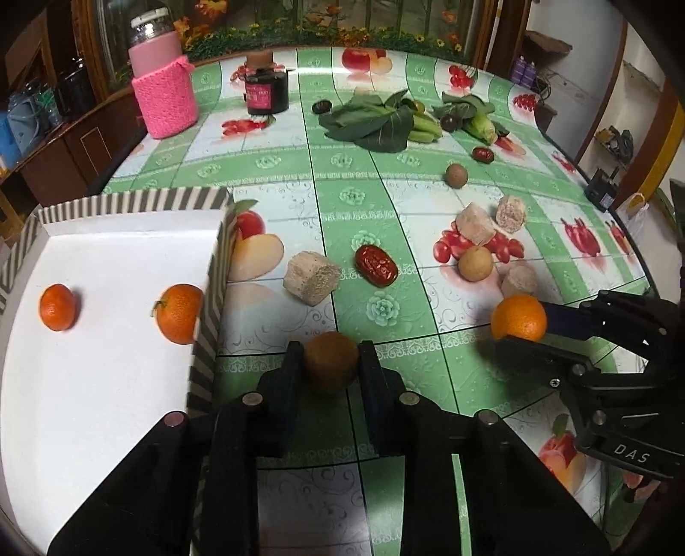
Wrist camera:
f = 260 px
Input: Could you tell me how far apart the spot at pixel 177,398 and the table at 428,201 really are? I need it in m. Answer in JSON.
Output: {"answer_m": 0.225}
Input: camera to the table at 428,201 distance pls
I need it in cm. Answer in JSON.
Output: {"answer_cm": 20.3}
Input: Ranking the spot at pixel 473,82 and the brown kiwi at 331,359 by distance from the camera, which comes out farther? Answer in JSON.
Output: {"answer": "spot at pixel 473,82"}
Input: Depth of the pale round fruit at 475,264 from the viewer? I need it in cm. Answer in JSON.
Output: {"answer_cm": 15.0}
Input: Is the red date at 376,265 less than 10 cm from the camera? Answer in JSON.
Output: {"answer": false}
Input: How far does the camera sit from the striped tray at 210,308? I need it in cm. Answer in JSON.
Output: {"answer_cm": 11.6}
